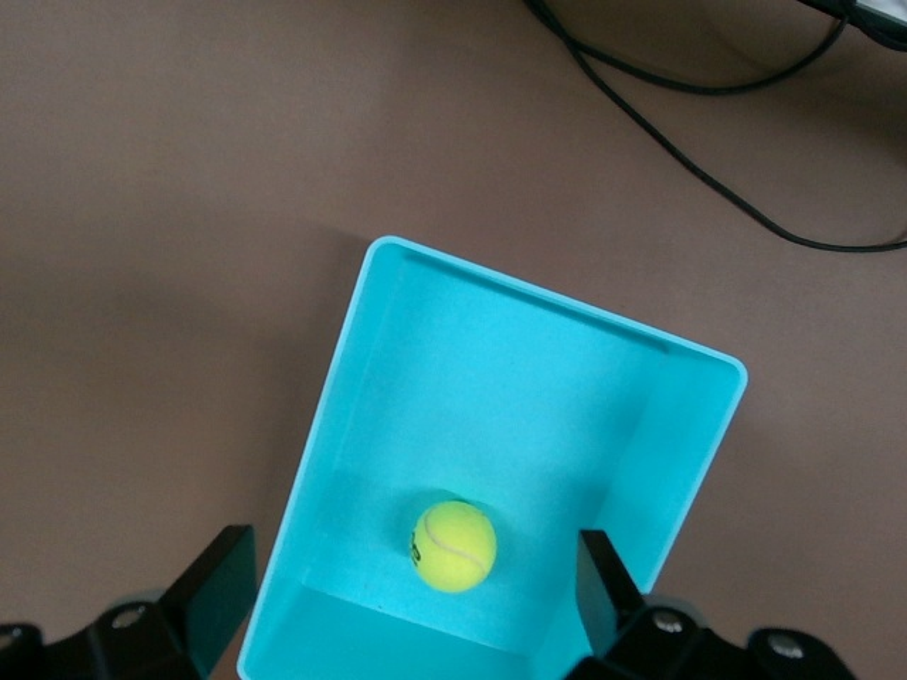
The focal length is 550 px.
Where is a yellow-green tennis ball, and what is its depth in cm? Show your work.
Pixel: (451, 544)
Edge pixels: (453, 502), (453, 591)
Span in pixels = 591 − 502 = 89 px
Physical span ≈ 6.3 cm
Distance = focal length × physical span ÷ span in pixels = 550 × 6.3 ÷ 89 = 38.9 cm
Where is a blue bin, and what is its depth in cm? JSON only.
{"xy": [483, 388], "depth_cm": 43.4}
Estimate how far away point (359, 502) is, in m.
0.452
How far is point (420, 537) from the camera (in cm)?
40.4
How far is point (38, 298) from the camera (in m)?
0.425
